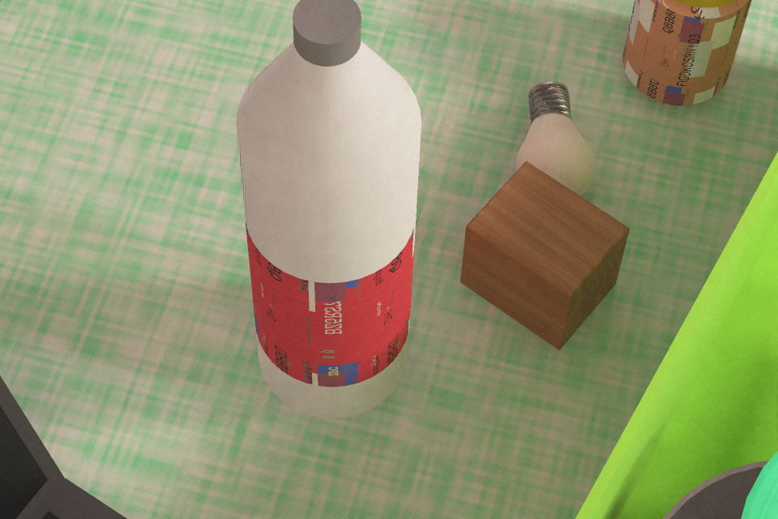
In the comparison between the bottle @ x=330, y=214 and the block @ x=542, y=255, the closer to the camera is the bottle.
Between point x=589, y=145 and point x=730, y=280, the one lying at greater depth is point x=589, y=145.
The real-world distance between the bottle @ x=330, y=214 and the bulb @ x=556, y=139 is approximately twenty-seven centimetres.
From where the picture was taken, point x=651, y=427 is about ninety centimetres away.
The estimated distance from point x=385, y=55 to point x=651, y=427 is thirty-six centimetres.
